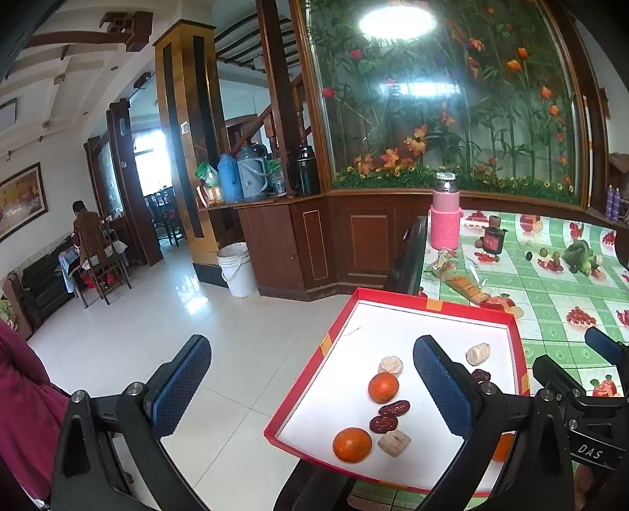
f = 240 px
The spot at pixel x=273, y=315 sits 5.3 ft from the camera.
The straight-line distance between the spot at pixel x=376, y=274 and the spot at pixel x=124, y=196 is 10.9 ft.
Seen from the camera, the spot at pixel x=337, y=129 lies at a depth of 4.3 ft.
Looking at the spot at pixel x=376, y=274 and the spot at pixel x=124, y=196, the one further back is the spot at pixel x=124, y=196.
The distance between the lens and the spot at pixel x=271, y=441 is 0.6 ft.
